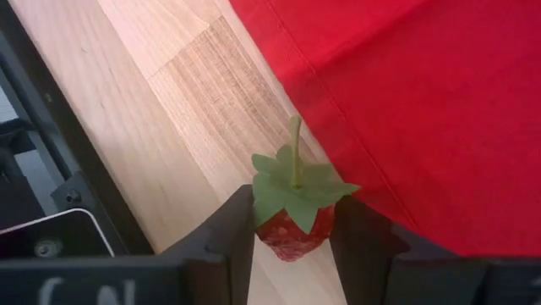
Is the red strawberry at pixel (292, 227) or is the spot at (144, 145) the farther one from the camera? spot at (144, 145)
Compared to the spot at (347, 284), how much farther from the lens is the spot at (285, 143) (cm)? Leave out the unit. 3.0
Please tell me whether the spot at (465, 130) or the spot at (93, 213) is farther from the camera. spot at (93, 213)
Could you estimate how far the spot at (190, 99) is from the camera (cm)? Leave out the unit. 12.7
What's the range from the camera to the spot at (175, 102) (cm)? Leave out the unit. 12.9
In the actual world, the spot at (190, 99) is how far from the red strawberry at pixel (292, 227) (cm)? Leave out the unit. 7.5
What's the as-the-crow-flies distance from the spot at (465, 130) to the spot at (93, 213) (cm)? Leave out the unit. 15.8
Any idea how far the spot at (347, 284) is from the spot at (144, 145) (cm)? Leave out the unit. 10.9
